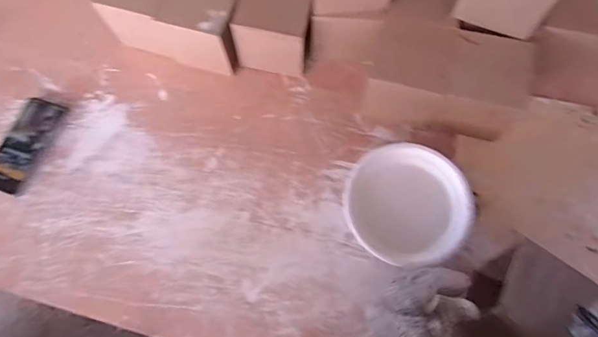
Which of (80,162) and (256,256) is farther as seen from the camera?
(80,162)

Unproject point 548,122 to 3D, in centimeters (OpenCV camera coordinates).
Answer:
(39.8, -7.3, 59.2)

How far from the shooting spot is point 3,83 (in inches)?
26.85

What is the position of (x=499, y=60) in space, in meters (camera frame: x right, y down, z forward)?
(0.279, -0.150, 0.517)

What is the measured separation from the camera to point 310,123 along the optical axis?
63.4 cm

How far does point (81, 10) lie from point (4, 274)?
0.479m

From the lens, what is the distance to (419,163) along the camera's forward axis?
0.552 m

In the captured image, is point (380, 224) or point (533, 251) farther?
point (380, 224)

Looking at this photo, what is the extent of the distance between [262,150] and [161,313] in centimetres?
28.2

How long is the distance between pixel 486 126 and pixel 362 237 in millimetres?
248

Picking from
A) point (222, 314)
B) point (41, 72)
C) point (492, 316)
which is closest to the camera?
point (492, 316)

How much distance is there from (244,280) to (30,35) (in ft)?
1.974

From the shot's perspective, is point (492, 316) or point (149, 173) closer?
point (492, 316)

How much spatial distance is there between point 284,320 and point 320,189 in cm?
19.8

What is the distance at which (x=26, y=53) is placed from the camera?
0.698 meters

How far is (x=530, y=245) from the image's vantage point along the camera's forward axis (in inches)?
17.29

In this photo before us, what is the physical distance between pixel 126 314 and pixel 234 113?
340 mm

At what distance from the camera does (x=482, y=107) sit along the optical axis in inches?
20.75

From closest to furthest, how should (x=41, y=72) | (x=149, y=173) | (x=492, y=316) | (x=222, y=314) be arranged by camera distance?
(x=492, y=316)
(x=222, y=314)
(x=149, y=173)
(x=41, y=72)

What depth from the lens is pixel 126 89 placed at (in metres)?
0.671

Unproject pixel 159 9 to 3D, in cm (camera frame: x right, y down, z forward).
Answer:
(-21.5, -24.4, 58.3)

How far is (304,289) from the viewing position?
0.549 meters

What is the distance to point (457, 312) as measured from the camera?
40.1 cm
